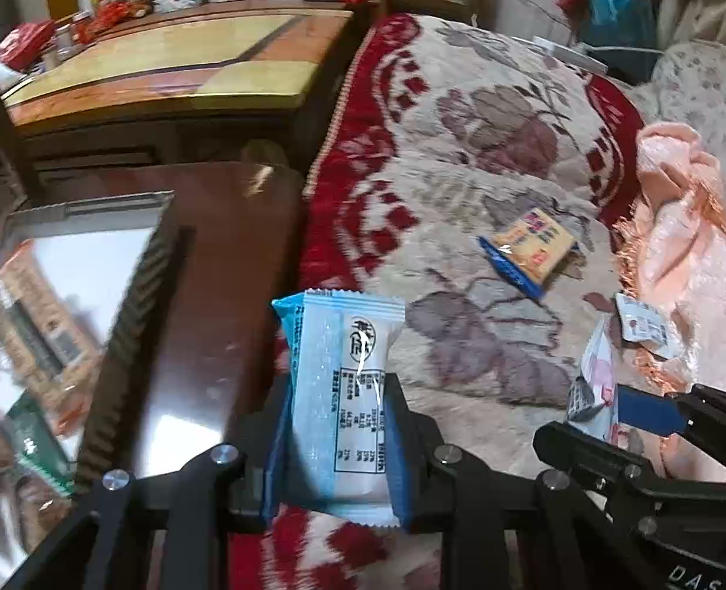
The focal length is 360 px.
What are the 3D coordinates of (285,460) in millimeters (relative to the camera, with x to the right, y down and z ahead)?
(-21, 46, 91)

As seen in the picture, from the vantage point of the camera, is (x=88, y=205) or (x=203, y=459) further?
(x=88, y=205)

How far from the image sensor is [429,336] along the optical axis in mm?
245

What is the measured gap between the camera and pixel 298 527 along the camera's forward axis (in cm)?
17.3

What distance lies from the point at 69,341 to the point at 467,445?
257mm

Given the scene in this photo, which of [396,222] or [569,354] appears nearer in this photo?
[569,354]

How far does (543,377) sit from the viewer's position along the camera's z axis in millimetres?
220

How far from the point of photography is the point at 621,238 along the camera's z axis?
0.395 metres

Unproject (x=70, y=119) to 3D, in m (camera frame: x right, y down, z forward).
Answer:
(-0.524, -0.323, 0.439)

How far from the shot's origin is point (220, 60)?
53.6 cm

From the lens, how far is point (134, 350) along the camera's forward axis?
0.660ft

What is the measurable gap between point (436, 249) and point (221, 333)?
0.600ft

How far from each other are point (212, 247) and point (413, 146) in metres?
0.281

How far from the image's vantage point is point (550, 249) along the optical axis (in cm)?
29.9

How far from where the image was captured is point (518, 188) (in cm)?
37.3

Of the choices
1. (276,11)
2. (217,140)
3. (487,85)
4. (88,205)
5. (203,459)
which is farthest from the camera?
(276,11)

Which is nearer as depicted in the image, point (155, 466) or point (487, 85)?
point (155, 466)

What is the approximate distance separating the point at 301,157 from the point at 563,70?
48.9 centimetres

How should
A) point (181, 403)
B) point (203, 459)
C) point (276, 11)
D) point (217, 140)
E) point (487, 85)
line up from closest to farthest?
1. point (203, 459)
2. point (181, 403)
3. point (487, 85)
4. point (217, 140)
5. point (276, 11)

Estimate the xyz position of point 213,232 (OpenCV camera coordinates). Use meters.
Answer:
(-0.124, -0.053, 0.282)

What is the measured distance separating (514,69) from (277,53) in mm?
428

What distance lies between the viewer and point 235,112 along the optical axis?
471mm

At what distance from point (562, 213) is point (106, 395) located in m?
0.464
